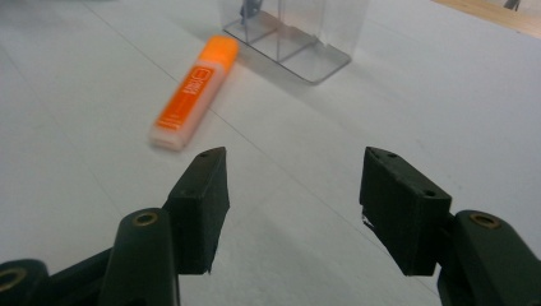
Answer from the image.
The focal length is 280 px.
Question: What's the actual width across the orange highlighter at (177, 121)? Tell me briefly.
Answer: Around 2.5 cm, I'd say.

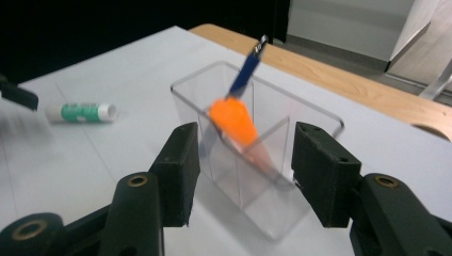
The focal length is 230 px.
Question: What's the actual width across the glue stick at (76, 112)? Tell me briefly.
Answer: Around 2.4 cm, I'd say.

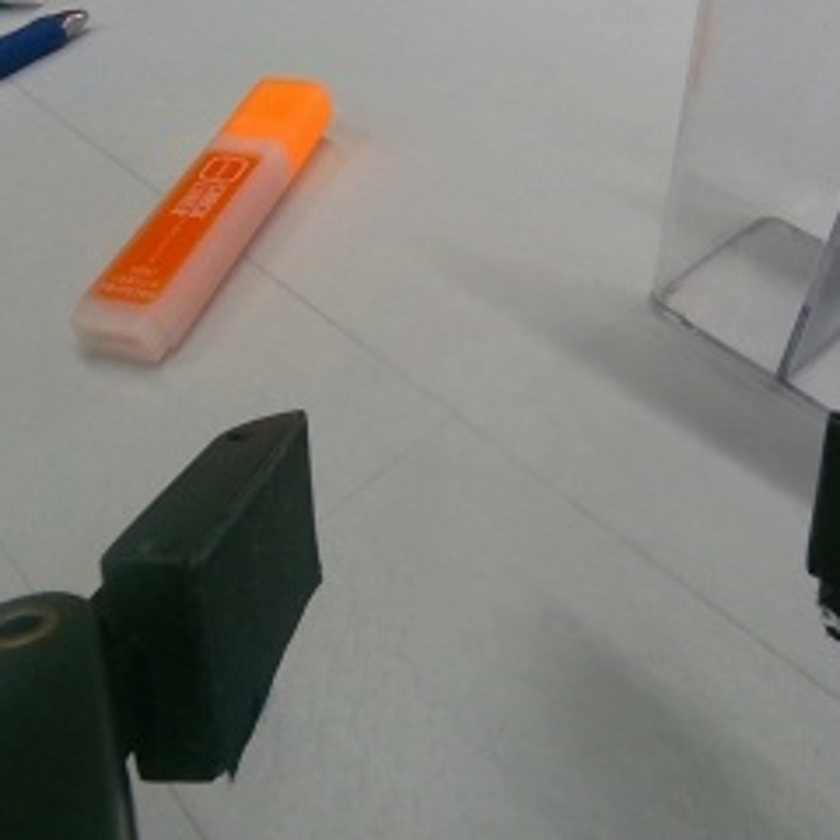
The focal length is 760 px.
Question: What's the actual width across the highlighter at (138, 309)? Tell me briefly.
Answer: Around 2.5 cm, I'd say.

